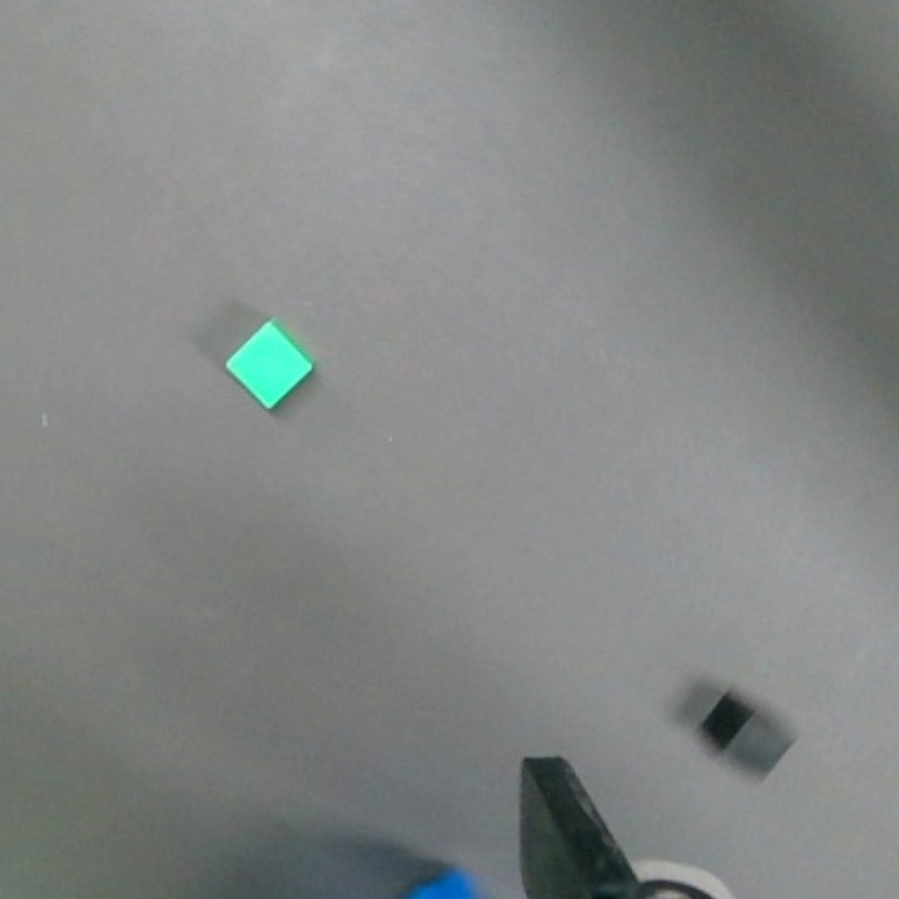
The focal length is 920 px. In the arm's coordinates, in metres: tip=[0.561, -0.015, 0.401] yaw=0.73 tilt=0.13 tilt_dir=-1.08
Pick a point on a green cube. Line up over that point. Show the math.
Green cube: at (267, 364)
Where the gripper would land: (317, 433)
Gap right in the picture ≈ -0.026 m
Gap up in the picture ≈ 0.046 m
Picture right, in the arm's axes = (cos(yaw), sin(yaw)) = (cos(0.73), sin(0.73)) = (0.745, 0.667)
Picture up, in the arm's axes = (-sin(yaw), cos(yaw)) = (-0.667, 0.745)
Move = gap right × picture right + gap up × picture up = -0.026 × (0.745, 0.667) + 0.046 × (-0.667, 0.745) = (-0.050, 0.017) m
Goal = tip + move = (0.561, -0.015) + (-0.050, 0.017) = (0.511, 0.002) m
Distance to move = √((-0.050)² + 0.017²) = 0.053 m
Lined up before the move (within 0.02 m)? 0.053 ≥ 0.02, so no
